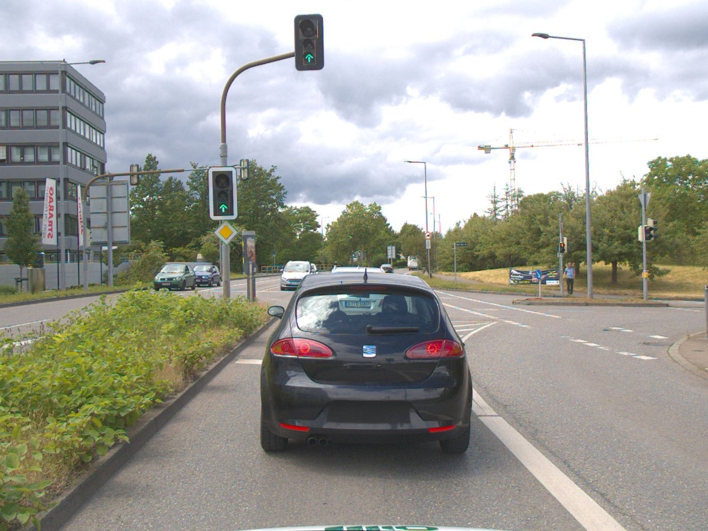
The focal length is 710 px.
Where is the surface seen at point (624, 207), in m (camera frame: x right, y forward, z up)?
(17.13, 45.51, 3.52)

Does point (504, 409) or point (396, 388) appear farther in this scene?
point (504, 409)

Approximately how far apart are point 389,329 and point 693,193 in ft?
204

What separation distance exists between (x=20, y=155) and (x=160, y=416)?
71341 mm

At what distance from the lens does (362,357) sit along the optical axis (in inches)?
207

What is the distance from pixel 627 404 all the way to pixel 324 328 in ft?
14.4

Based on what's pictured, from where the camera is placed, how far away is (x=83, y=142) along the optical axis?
74.2 metres

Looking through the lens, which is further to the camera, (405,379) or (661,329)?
(661,329)

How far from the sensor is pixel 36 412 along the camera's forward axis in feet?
17.8

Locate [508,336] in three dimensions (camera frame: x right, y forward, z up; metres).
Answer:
(3.42, 15.90, -1.51)

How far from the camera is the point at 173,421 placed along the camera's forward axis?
695 centimetres

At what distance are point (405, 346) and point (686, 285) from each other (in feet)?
150

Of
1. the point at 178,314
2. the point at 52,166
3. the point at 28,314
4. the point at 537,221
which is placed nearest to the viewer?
the point at 178,314

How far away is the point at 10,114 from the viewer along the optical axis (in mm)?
69481

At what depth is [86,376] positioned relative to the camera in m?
6.00

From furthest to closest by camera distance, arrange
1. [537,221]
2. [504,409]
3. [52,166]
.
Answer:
[52,166] → [537,221] → [504,409]

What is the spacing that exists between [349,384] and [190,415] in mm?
2735

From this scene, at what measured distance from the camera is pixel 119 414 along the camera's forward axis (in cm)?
556

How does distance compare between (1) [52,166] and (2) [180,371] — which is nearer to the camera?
(2) [180,371]

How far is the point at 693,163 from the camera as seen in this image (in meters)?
62.6

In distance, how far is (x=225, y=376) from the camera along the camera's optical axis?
9.82 m

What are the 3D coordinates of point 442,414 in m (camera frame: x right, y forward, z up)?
(0.65, 5.24, -1.04)

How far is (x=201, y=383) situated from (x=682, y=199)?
60823 millimetres
